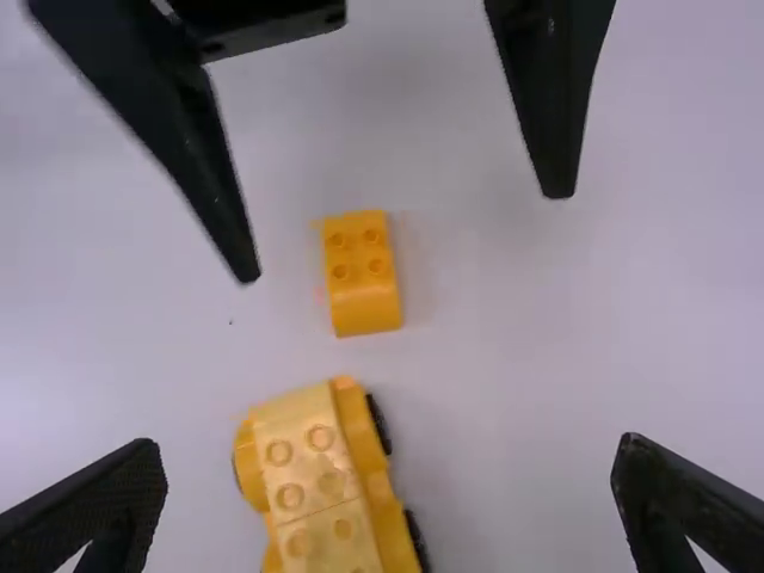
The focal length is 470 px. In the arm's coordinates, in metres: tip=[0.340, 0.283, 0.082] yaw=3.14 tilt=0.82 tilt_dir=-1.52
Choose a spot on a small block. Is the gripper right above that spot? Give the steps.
Small block: at (363, 272)
Going straight down, the gripper lands at: (403, 466)
Offset right in the image ~ -0.015 m
Offset up in the image ~ 0.082 m
Image right, in the arm's axes = (cos(yaw), sin(yaw)) = (cos(3.14), sin(3.14)) = (-1.000, 0.002)
Image up, in the arm's axes = (-sin(yaw), cos(yaw)) = (-0.002, -1.000)
Move = offset right * image right + offset up * image up = -0.015 * (-1.000, 0.002) + 0.082 * (-0.002, -1.000) = (0.015, -0.082) m
Target = tip + move = (0.340, 0.283) + (0.015, -0.082) = (0.355, 0.201) m
Distance to move = sqrt(0.015**2 + (-0.082)**2) = 0.083 m
Lined up (within 0.02 m)? 0.083 >= 0.02, so no
